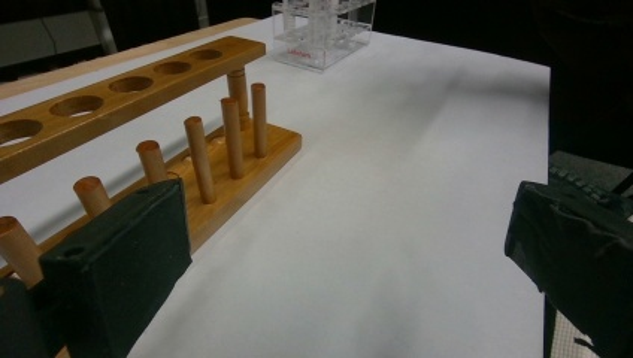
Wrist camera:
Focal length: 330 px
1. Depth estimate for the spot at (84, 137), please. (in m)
0.146 m
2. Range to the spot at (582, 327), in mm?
67 mm
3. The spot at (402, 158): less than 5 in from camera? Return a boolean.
False
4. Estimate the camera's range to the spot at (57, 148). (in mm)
137 mm
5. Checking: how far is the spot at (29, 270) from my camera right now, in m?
0.118 m
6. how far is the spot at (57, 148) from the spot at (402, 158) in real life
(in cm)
23.7 cm
